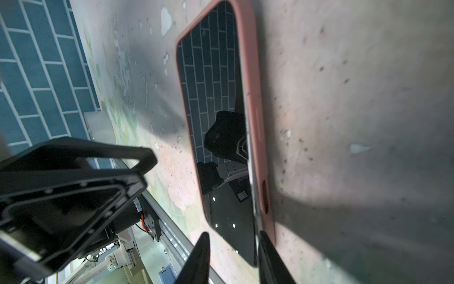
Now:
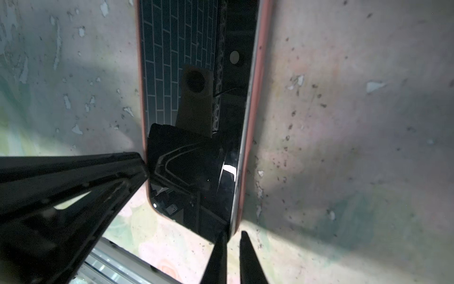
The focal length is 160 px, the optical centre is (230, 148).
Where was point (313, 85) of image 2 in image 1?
[299, 139]
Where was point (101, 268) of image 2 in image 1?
[171, 240]
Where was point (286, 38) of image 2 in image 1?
[275, 97]
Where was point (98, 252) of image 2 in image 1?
[169, 229]
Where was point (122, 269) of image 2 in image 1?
[182, 246]
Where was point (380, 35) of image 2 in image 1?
[359, 100]
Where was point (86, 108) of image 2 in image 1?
[160, 133]
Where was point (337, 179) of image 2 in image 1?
[329, 229]
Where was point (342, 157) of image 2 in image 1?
[332, 210]
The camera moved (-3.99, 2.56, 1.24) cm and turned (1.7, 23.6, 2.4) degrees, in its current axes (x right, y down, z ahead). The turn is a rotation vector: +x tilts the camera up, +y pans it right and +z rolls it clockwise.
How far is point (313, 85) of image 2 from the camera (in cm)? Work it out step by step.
In image 1: (299, 139)
Lens distortion: small
With the camera's turn undone = (299, 139) rotated by (-1.7, -23.6, -2.4) degrees = (229, 143)
Shift in x = 229 - 313 = -84 px
Pixels from centre = 229 - 230 = -1 px
Depth = (focal length * move right - pixels from centre * move ahead) / shift = (160 * (-3.99) - (-1) * 1.24) / (-84) = (-638.4 - (-1.24)) / (-84) = -637.16 / (-84) = 7.6 cm
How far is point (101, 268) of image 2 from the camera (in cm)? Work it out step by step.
In image 1: (171, 240)
Lens distortion: small, but non-square pixels can throw off triangulation
Estimated depth ≈ 21.4 cm
